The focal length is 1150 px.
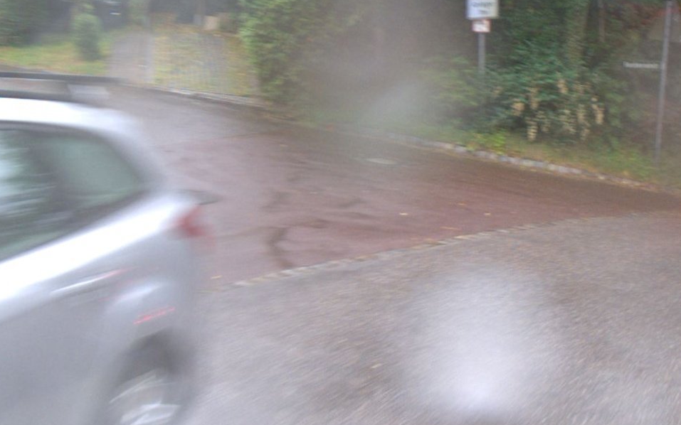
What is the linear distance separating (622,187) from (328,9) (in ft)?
18.4

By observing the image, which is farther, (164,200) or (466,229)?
(466,229)

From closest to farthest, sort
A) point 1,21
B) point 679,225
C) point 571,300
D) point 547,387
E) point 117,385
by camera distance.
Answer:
point 117,385, point 547,387, point 571,300, point 679,225, point 1,21

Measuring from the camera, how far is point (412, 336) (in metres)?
7.36

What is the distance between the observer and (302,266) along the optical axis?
9570 millimetres

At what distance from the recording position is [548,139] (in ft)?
59.5

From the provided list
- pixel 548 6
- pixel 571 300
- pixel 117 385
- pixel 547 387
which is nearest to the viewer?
pixel 117 385

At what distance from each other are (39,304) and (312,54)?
626 inches

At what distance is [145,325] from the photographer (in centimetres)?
404

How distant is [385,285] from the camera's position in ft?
29.5

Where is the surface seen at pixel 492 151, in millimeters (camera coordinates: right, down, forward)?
(2350, -892, 17766)

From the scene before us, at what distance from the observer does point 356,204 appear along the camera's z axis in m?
12.7

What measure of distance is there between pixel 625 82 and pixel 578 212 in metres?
5.21

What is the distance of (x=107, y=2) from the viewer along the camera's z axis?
24.9 m

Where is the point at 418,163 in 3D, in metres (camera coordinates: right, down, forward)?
(1.10, -0.66, 16.14)

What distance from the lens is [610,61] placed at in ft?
61.7

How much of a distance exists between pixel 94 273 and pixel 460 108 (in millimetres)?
14586

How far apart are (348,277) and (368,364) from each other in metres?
2.60

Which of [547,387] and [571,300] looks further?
[571,300]

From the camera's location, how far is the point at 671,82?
18.9 meters

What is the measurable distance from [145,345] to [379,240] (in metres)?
7.12

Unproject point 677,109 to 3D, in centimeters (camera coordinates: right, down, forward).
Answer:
(576, -166, 1912)

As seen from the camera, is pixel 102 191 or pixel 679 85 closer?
pixel 102 191
